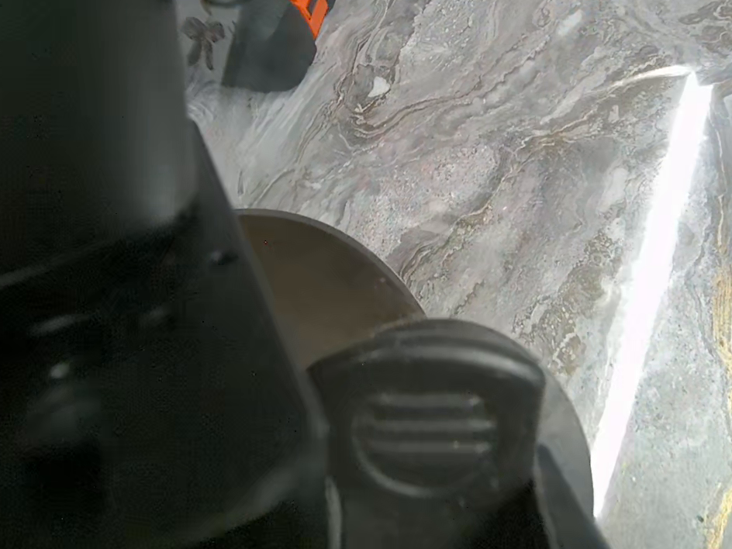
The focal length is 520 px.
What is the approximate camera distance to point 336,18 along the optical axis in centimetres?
48.3

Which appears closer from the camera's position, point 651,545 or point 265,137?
point 651,545

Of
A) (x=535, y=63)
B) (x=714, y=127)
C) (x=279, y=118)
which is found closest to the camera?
(x=714, y=127)

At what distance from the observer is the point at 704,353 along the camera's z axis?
1.063 ft

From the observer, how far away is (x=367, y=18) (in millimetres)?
473

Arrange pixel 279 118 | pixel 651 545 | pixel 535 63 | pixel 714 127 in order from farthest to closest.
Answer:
pixel 279 118, pixel 535 63, pixel 714 127, pixel 651 545

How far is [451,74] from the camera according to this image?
434mm

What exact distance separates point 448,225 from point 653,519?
0.220 metres

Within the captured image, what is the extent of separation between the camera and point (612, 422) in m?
0.333

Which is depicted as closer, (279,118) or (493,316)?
(493,316)

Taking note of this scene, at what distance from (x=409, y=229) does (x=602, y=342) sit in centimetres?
16.3

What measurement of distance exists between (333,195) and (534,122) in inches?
6.95

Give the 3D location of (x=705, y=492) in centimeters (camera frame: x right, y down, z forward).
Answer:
(20.2, 12.0, 30.6)

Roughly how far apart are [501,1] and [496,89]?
0.087 meters

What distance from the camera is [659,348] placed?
33.3 centimetres

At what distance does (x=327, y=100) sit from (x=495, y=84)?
154 mm

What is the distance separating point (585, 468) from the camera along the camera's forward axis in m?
0.097

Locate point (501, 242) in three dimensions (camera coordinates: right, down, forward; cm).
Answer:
(10.3, -2.4, 38.4)

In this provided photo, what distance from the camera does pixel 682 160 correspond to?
0.342 m

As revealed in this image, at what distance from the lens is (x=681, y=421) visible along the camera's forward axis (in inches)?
12.58

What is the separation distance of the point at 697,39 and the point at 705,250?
148 mm

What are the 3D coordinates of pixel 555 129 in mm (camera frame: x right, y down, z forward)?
(149, -107, 381)
